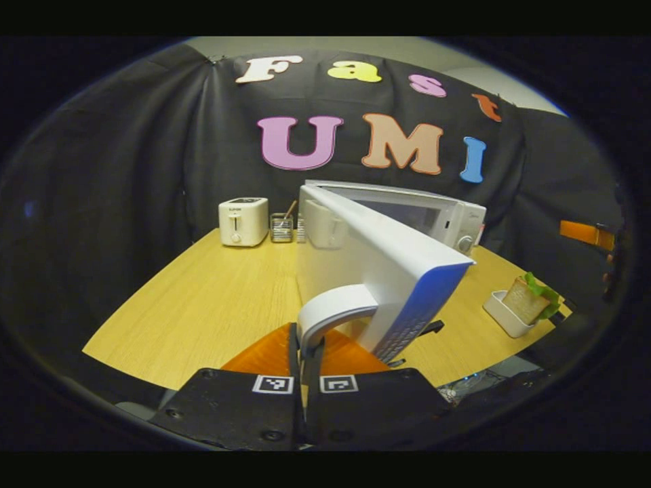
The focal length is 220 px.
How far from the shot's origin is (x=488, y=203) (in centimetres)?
83.8

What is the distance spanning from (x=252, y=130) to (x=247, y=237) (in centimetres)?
46.9

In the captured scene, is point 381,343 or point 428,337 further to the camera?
point 428,337

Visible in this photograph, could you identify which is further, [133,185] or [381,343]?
[133,185]

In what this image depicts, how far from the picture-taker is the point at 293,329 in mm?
124

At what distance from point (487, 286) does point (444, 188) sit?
54.9 centimetres

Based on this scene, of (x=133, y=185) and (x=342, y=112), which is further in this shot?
(x=342, y=112)

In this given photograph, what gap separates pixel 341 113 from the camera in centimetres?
66.7

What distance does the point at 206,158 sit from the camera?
697 mm

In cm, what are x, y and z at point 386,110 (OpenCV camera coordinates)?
(25.1, -58.6, 66.7)

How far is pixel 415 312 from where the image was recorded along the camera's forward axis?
0.093m

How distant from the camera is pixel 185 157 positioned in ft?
2.223

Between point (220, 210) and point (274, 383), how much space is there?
0.604 meters

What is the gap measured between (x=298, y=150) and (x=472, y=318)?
79.1 centimetres

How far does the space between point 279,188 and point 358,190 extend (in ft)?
1.642

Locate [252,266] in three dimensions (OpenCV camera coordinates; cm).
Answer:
(-17.9, 6.4, 50.9)

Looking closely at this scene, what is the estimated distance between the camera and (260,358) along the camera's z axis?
0.294 ft

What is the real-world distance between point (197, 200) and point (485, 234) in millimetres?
1422

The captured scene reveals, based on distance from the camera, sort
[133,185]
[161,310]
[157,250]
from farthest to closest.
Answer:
1. [157,250]
2. [133,185]
3. [161,310]

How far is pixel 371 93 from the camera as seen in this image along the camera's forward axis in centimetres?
62.9

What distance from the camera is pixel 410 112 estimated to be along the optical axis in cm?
66.9

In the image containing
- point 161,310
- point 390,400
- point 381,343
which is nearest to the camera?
point 390,400

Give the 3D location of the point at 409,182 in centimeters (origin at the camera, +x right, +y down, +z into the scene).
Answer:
(35.2, -28.7, 81.5)
